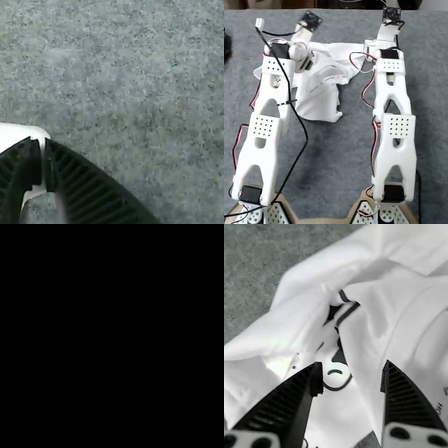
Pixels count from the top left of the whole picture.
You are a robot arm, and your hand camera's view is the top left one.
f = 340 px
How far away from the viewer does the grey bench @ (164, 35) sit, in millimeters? Close to 163mm.
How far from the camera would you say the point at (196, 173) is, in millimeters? Approximately 150mm.
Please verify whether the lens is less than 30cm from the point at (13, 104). Yep.
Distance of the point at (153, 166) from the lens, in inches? Roughly 5.9in.
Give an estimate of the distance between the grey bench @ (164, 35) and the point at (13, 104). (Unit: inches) They're about 3.1in apart.
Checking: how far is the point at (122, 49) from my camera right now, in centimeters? Maybe 16.1cm.
